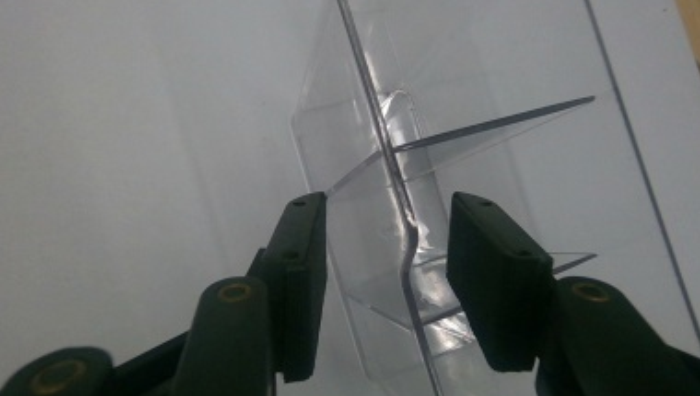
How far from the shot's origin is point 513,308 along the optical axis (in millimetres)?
73

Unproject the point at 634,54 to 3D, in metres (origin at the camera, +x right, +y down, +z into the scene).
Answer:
(0.166, -0.084, 0.234)

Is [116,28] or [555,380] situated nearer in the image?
[555,380]

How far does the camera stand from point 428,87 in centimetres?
19.9

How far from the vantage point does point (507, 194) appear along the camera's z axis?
203 mm

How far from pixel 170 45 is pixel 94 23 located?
0.031 m

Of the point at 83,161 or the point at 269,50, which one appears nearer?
the point at 83,161

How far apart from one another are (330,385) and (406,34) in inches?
6.64

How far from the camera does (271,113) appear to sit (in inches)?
7.04

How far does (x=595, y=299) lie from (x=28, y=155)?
0.622 feet

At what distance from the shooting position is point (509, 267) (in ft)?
0.236

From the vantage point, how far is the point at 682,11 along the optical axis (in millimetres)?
271

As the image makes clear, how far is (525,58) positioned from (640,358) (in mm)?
197

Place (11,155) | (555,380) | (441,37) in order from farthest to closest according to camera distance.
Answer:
(441,37) > (11,155) > (555,380)

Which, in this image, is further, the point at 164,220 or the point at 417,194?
the point at 417,194

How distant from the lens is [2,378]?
0.467 feet

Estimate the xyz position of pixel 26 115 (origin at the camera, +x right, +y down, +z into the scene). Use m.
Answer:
(-0.127, -0.033, 0.155)

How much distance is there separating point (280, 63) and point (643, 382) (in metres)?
0.172

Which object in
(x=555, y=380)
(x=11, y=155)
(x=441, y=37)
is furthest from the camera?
(x=441, y=37)

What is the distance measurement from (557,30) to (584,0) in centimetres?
2.7

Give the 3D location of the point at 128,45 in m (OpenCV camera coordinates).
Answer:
(-0.094, -0.065, 0.167)

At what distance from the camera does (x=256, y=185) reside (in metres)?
0.173

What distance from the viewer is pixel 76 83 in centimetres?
16.0
